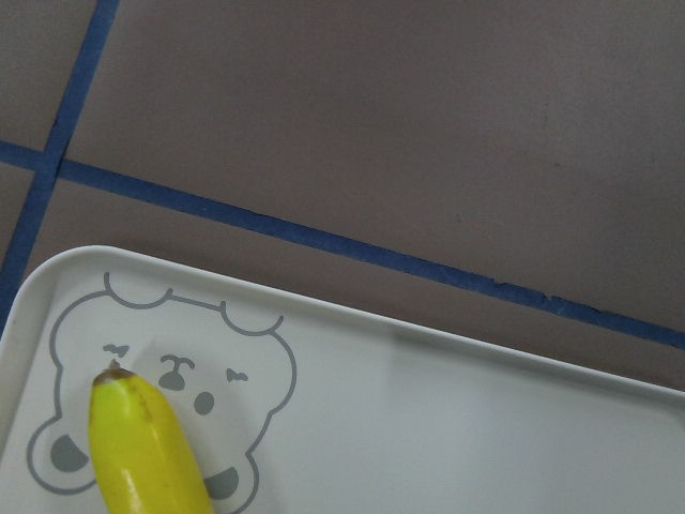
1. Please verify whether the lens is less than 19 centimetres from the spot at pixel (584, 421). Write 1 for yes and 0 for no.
0
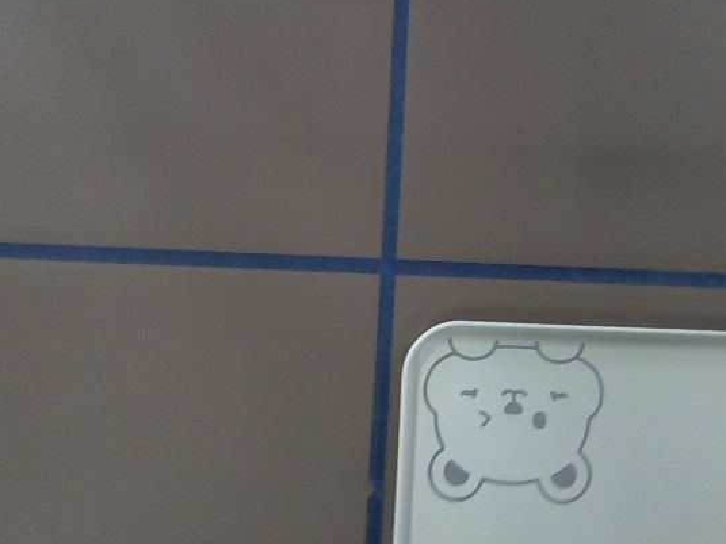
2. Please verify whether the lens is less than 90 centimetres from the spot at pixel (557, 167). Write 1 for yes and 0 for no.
1
